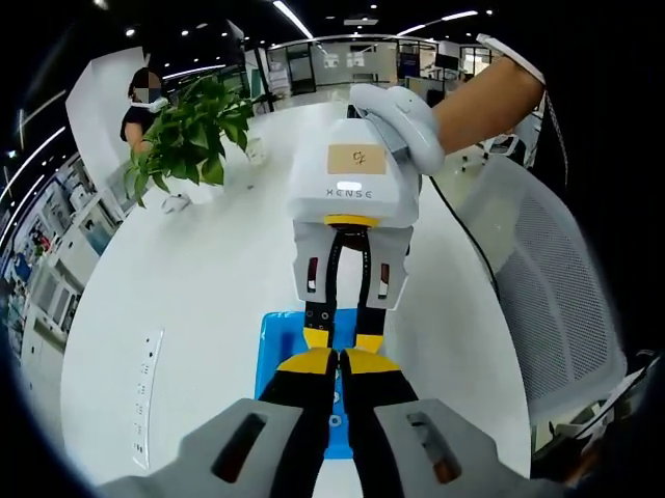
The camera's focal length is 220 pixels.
### Pixel (x=266, y=293) is how far from the camera? Roughly is fine. Write numbers in words.
thirty-three centimetres

### Depth of pixel (x=304, y=164) from the viewer? Roughly is fine. Write numbers in words.
ten centimetres

### Compare pixel (x=184, y=210) with pixel (x=455, y=384): which one is closer to the camera?
pixel (x=455, y=384)

### Is the camera more than 20 centimetres away from pixel (x=427, y=181)?
yes

### what is distance of pixel (x=476, y=238) to the camera
Roughly is fine. Write numbers in words.
thirty-eight centimetres

### Pixel (x=191, y=250) is how far from the camera? Roughly is fine. Write numbers in words.
forty-two centimetres

